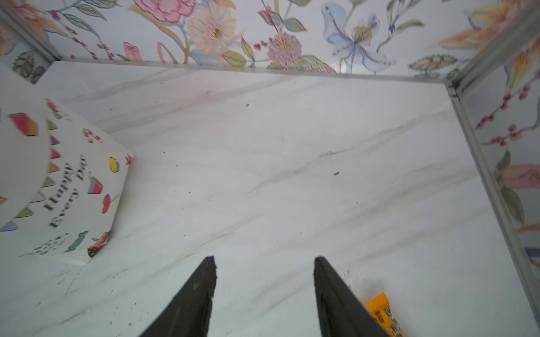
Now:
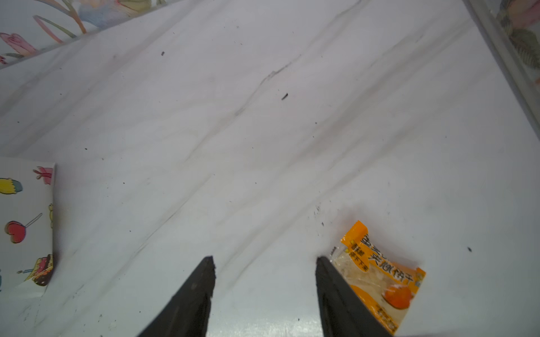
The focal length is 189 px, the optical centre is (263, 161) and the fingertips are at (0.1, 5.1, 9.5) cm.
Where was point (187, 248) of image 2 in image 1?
[232, 267]
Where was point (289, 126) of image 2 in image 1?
[335, 197]
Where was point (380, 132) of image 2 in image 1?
[403, 227]
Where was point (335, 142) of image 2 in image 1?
[369, 223]
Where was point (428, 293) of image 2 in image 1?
out of view
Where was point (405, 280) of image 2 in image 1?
out of view
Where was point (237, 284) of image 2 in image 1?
[268, 315]
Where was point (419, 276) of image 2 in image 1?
out of view
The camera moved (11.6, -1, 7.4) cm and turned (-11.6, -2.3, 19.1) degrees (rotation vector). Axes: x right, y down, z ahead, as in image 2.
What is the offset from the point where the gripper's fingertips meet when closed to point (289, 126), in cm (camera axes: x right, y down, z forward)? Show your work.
In image 1: (335, 197)
Lens distortion: small
Corrected for the turn = (335, 197) rotated by (11.6, 2.3, -19.1) degrees = (345, 132)
Shift in x = 345 - 289 = 56 px
Pixels from centre = 345 - 263 = 82 px
Depth = (focal length * move right - pixels from centre * move ahead) / shift = (189 * 11.6 - 82 * 7.4) / 56 = (2192.4 - 606.8) / 56 = 1585.6 / 56 = 28.3 cm
Right of the camera ≈ 3.8 cm
Down from the camera ≈ -4.8 cm
Offset = (right, down, depth) - fingertips = (3.8, -4.8, 28.3) - (0.1, 5.1, 9.5) = (3.7, -9.9, 18.8) cm
Would closing now pinch that exact spot? no
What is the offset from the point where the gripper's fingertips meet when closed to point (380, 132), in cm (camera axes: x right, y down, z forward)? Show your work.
In image 1: (403, 227)
Lens distortion: small
Corrected for the turn = (403, 227) rotated by (11.6, 2.3, -19.1) degrees = (419, 138)
Shift in x = 419 - 380 = 39 px
Pixels from centre = 419 - 263 = 156 px
Depth = (focal length * move right - pixels from centre * move ahead) / shift = (189 * 11.6 - 156 * 7.4) / 39 = (2192.4 - 1154.4) / 39 = 1038 / 39 = 26.6 cm
Right of the camera ≈ 16.4 cm
Down from the camera ≈ -3.8 cm
Offset = (right, down, depth) - fingertips = (16.4, -3.8, 26.6) - (0.1, 5.1, 9.5) = (16.3, -8.9, 17.1) cm
Would closing now pinch that exact spot? no
